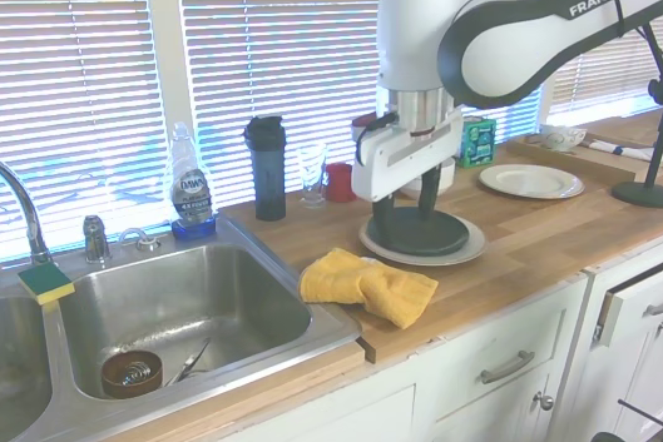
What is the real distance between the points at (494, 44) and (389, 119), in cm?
17.0
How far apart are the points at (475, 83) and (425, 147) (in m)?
0.185
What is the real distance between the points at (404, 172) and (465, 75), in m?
0.184
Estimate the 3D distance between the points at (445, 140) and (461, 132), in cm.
3.5
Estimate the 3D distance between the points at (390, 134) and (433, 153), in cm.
10.1
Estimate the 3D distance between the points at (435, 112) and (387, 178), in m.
0.097
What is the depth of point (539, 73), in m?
0.461
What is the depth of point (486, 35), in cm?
45.3
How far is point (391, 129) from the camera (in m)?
0.615
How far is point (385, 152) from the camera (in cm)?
59.8
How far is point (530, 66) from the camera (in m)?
0.457
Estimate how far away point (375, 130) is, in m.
0.595
